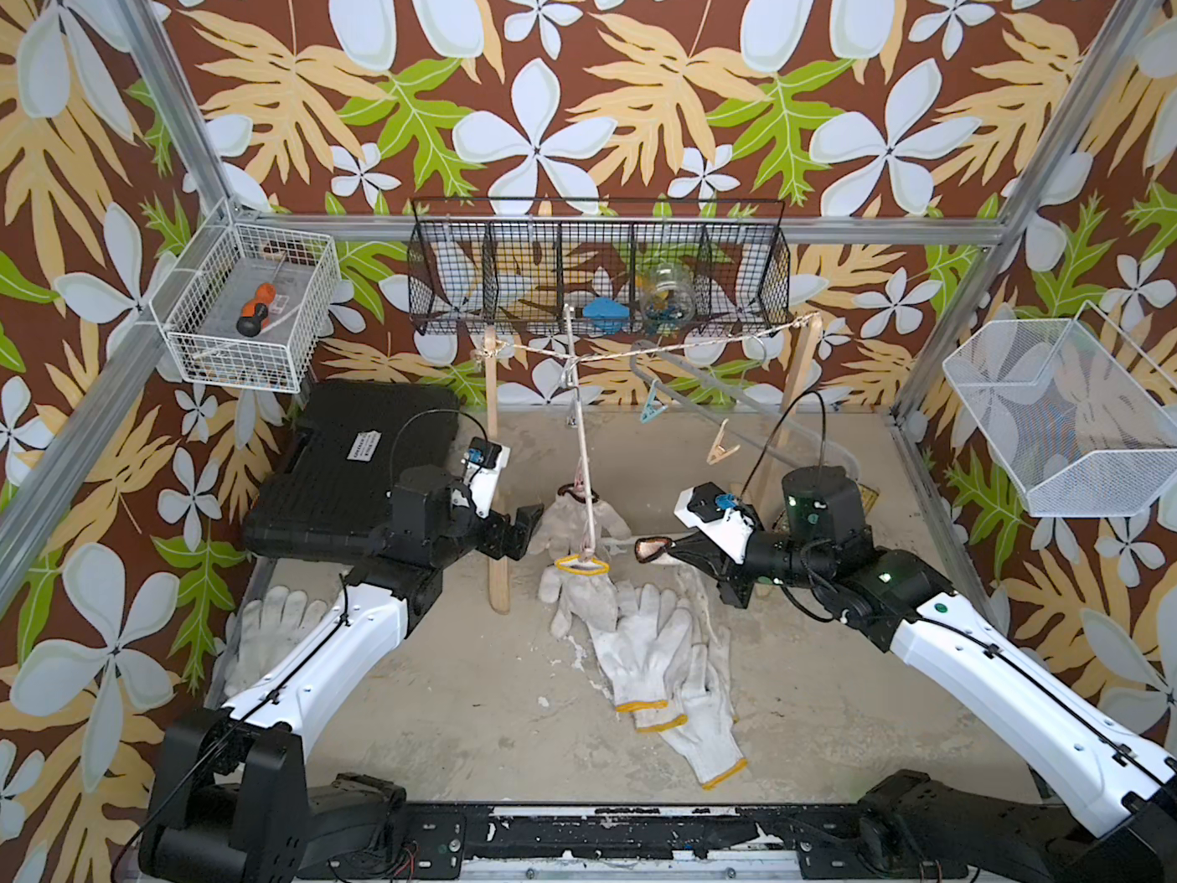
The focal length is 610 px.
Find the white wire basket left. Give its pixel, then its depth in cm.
(249, 303), 81.6 cm
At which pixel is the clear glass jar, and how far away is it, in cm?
(670, 302), 100.2 cm
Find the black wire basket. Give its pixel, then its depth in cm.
(535, 265), 100.9 cm
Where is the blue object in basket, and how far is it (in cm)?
(603, 313), 95.9 cm
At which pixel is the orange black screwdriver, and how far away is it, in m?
(255, 314), 0.811 m
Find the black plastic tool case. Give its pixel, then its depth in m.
(332, 482), 1.034 m
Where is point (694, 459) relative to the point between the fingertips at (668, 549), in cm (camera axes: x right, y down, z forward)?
4.6, -10.9, 8.6
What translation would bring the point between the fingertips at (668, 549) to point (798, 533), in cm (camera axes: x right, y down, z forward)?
10.8, -3.3, -13.4
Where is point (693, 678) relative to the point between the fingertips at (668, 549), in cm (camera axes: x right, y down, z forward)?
5.2, 19.6, 12.2
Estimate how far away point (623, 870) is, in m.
0.745
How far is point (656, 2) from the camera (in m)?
0.736
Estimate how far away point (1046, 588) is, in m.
0.891
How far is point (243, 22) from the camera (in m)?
0.755
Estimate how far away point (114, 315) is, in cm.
72.8
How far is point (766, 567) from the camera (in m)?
0.642
